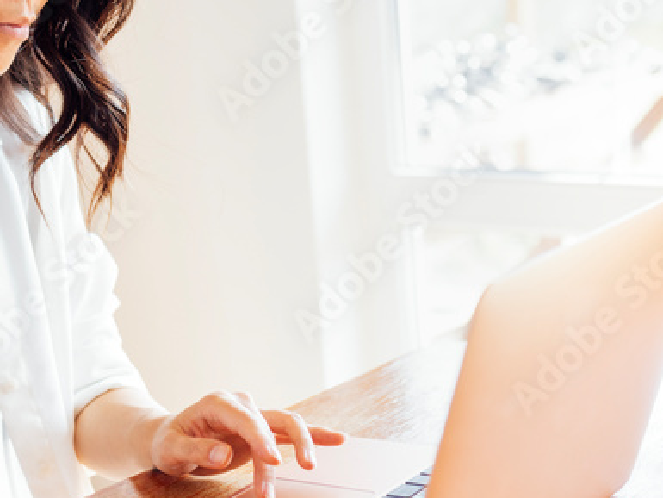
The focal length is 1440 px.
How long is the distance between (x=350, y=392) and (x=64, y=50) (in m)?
0.51

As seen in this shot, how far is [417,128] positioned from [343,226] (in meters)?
0.21

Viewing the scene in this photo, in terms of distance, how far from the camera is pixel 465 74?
237 cm

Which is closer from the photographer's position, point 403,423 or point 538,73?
point 403,423

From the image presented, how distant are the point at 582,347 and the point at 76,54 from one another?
86cm

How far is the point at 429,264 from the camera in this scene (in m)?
2.49

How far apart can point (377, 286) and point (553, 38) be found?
0.53 m

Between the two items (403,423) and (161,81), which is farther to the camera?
(161,81)

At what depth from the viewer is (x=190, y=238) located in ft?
8.53

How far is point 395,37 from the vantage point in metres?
2.43

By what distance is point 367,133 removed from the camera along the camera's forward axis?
97.4 inches

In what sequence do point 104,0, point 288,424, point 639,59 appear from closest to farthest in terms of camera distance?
point 288,424 < point 104,0 < point 639,59

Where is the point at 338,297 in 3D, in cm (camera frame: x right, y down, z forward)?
(1, 8, 249)

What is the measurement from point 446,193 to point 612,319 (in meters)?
1.53

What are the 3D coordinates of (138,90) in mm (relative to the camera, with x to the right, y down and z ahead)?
(-351, -289, 2604)

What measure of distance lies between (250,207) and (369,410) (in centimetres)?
123

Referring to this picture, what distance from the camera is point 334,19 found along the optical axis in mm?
2410

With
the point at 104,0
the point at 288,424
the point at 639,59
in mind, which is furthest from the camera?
the point at 639,59

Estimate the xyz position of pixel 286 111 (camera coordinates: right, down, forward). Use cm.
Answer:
(-8, -23, 240)

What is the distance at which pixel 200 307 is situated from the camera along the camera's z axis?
2616 mm

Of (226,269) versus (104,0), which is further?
(226,269)

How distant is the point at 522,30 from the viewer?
2295 mm

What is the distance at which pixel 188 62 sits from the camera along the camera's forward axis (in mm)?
2501
